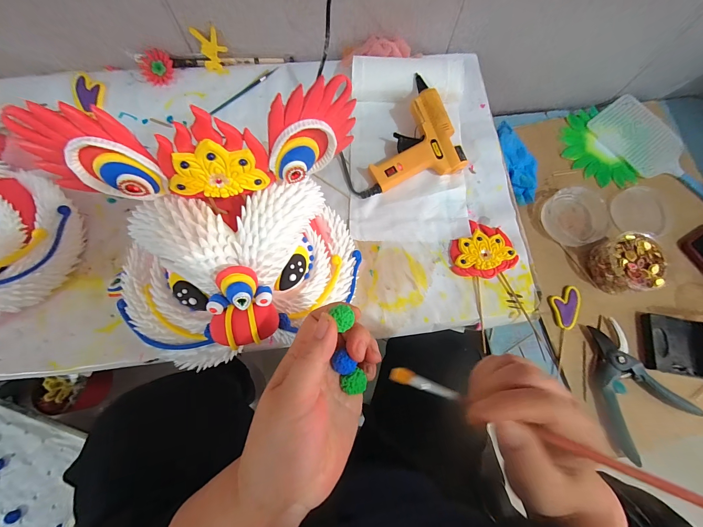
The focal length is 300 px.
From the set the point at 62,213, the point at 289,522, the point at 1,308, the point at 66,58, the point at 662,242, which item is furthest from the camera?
the point at 662,242

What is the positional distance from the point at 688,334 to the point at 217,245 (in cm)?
73.3

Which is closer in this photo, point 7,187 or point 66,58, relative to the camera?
point 7,187

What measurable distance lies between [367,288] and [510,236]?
0.645ft

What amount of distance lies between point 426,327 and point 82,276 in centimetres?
43.1

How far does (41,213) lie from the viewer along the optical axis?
1.138ft

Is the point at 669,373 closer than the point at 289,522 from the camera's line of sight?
No

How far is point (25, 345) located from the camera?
1.172 ft

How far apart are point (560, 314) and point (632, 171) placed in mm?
331

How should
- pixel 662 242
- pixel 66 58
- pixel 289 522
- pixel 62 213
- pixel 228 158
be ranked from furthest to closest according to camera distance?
pixel 662 242 > pixel 66 58 > pixel 62 213 > pixel 228 158 > pixel 289 522

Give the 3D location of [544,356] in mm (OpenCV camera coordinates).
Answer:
(320, 154, 505)

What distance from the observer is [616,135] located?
1.984 feet

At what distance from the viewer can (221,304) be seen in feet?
0.801

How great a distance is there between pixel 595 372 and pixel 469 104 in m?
0.466

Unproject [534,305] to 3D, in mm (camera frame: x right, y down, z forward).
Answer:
(222, 51, 369)

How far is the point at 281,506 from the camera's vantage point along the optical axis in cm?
17.2

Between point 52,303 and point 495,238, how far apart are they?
54.9cm

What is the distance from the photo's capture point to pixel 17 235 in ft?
1.055

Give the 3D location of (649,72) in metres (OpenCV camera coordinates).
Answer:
(0.569, -0.365, 0.581)

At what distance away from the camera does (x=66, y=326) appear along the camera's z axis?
36.8 centimetres

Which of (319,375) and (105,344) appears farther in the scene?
(105,344)

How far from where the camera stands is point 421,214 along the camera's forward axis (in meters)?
0.403

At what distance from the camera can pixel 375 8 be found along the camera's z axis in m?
0.432
